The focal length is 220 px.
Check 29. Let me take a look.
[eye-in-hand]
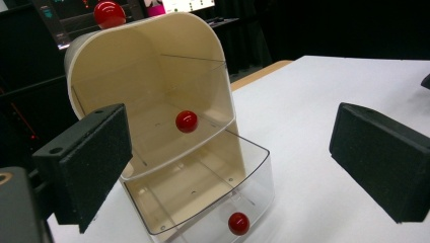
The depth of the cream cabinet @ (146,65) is 314 mm.
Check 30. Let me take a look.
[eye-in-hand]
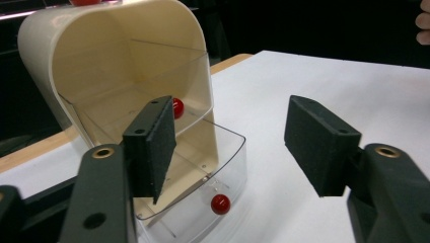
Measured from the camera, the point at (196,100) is 215 mm away.
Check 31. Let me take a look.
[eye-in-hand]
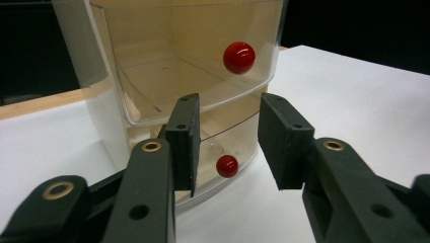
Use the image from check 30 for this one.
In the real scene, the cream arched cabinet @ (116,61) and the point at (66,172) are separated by 186 mm, point to point.
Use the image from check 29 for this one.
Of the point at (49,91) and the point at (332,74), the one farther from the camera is the point at (49,91).
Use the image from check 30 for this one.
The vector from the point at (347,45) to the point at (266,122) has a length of 863 mm.
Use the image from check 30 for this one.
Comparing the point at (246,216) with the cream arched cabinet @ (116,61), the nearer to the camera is the point at (246,216).
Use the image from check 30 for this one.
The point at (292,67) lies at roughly 591 mm from the camera.
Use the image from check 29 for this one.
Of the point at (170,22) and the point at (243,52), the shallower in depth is the point at (170,22).
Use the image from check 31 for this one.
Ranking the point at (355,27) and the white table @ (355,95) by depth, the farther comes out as the point at (355,27).
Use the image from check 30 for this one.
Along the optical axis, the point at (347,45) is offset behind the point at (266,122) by 603 mm.
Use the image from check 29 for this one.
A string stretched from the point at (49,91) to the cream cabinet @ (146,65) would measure 1799 mm.
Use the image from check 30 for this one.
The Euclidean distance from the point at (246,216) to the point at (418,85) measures 452 mm.
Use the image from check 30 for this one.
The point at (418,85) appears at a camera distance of 434 mm.
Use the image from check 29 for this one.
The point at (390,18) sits 901 mm from the camera.
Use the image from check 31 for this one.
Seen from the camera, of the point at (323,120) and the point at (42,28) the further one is the point at (42,28).
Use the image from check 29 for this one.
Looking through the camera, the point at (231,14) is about 2458 mm away.
